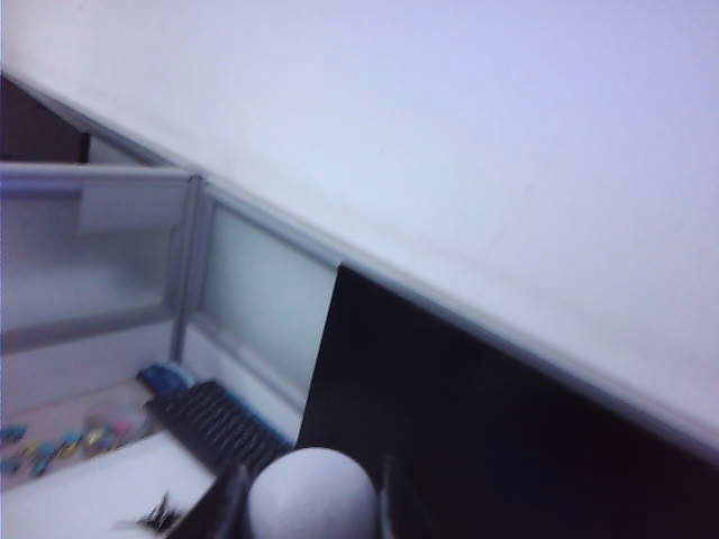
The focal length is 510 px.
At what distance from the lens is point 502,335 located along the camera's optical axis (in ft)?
1.802

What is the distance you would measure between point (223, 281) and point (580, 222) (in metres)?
0.664

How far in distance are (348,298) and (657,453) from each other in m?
0.359

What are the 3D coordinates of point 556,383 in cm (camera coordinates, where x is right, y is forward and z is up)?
(17.6, 47.5, -10.7)

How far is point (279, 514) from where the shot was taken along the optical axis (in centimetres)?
8.8

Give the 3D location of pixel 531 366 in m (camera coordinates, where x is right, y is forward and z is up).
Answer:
(0.159, 0.490, -0.095)

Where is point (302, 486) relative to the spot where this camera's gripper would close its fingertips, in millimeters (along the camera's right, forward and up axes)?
(-2, -6, -1)

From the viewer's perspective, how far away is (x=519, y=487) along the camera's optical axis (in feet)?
1.653

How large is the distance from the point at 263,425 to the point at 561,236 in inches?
23.51

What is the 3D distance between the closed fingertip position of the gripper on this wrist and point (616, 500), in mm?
447

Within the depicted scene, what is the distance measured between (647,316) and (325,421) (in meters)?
0.414

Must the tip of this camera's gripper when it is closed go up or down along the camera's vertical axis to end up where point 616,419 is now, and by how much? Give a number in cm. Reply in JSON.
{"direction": "down", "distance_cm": 9.3}

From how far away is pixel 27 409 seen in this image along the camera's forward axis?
89.2cm

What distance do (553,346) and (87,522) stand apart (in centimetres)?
64.5

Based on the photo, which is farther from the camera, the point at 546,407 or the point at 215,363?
the point at 215,363

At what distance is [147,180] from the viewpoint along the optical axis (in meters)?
0.887

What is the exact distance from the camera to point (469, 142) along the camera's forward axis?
0.666 m

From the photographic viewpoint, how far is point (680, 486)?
1.357 feet

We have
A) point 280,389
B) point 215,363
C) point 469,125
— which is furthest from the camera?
point 215,363

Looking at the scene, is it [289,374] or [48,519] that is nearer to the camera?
[48,519]

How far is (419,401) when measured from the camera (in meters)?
0.577

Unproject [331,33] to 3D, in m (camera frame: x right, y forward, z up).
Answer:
(-0.053, 0.797, 0.365)

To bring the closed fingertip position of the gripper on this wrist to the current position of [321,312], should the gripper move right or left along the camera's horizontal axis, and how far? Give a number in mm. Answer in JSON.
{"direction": "left", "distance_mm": 63}

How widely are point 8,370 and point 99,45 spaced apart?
854mm

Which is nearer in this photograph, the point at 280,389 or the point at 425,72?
the point at 425,72

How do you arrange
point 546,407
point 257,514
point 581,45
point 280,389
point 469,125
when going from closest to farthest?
point 257,514, point 546,407, point 581,45, point 469,125, point 280,389

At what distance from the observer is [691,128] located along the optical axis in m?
0.515
